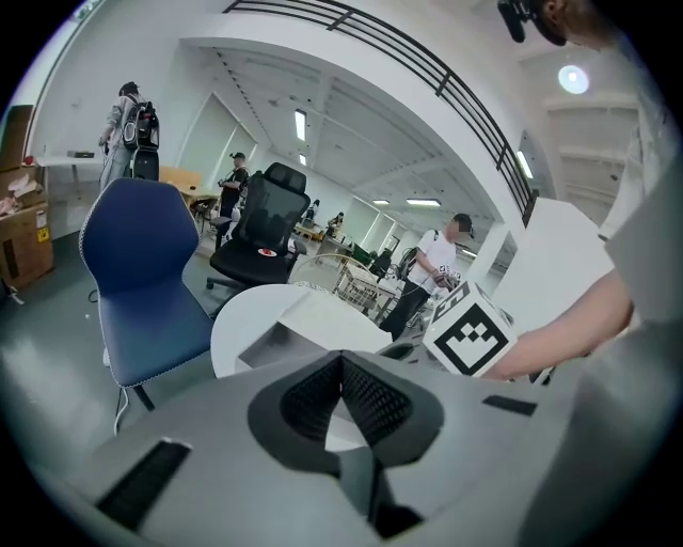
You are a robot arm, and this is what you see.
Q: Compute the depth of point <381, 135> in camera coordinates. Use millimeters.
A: Point <381, 135> sits about 2195 millimeters away.
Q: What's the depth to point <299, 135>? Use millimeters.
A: Roughly 2755 millimeters from the viewpoint.
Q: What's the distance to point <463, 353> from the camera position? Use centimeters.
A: Depth: 10.5 centimeters.
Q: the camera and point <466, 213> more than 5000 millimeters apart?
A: No
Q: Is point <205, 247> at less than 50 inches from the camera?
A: No
